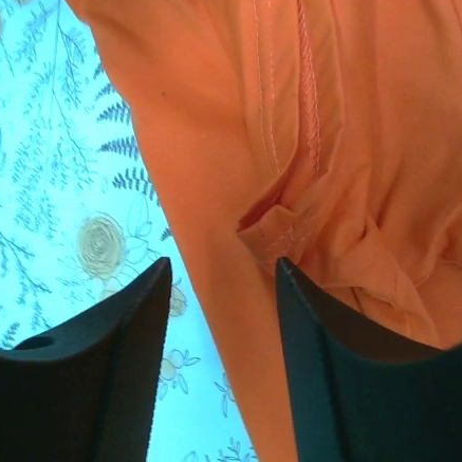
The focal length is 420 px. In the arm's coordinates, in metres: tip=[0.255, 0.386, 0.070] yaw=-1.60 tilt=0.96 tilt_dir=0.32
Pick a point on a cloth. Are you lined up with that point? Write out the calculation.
Cloth: at (347, 115)
Going straight down, the gripper lands at: (269, 255)
Error right in the picture ~ 0.039 m
Error up in the picture ~ 0.056 m
Picture right, in the arm's axes = (cos(yaw), sin(yaw)) = (cos(-1.60), sin(-1.60)) = (-0.029, -1.000)
Picture up, in the arm's axes = (-sin(yaw), cos(yaw)) = (1.000, -0.029)
Move = error right * picture right + error up * picture up = 0.039 * (-0.029, -1.000) + 0.056 * (1.000, -0.029) = (0.055, -0.041) m
Goal = tip + move = (0.255, 0.386) + (0.055, -0.041) = (0.310, 0.345) m
Length of the move = sqrt(0.055**2 + (-0.041)**2) = 0.069 m
Lined up (within 0.02 m)? 0.069 >= 0.02, so no
